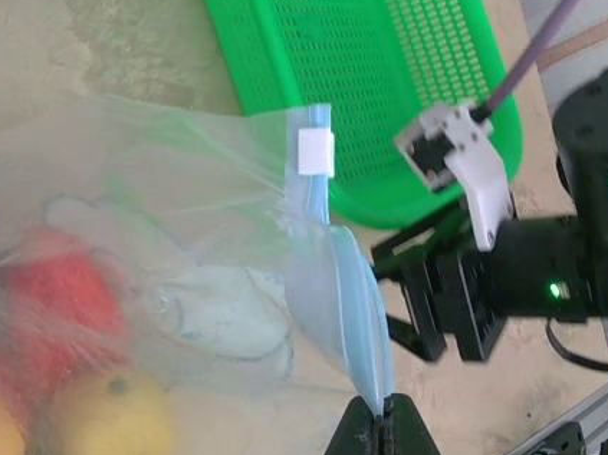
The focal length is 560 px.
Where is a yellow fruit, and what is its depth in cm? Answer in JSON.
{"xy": [112, 434], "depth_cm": 25.0}
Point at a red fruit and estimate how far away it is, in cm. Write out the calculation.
Pixel: (68, 326)
Edges: (27, 243), (85, 368)
Apparent size = √((85 - 27)² + (368 - 243)²) = 138 px
Physical size ≈ 6.8 cm
Depth = focal length × physical size / apparent size = 560 × 6.8 / 138 = 27.6 cm
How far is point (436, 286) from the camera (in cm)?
29.2
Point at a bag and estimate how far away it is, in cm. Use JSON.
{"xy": [151, 325], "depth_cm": 27.6}
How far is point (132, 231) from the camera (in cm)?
28.6
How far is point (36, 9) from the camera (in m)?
0.342
